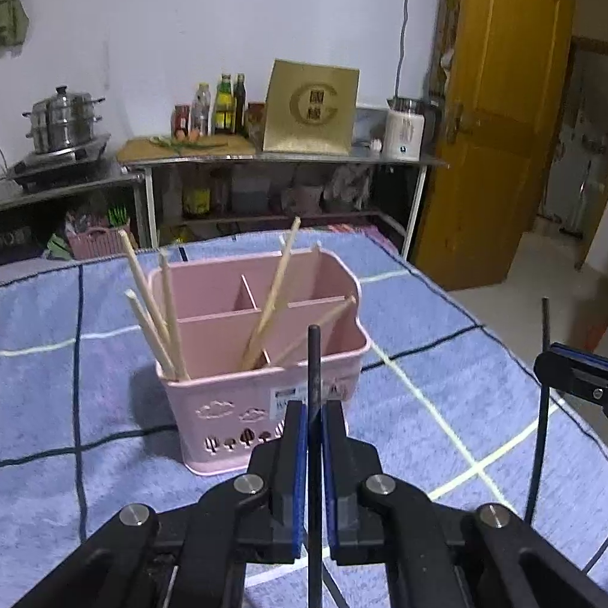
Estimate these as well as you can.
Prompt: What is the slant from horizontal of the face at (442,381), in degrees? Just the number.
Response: 0

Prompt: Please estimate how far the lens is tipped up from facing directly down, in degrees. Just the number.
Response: 54

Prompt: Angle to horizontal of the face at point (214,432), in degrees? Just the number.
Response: 89

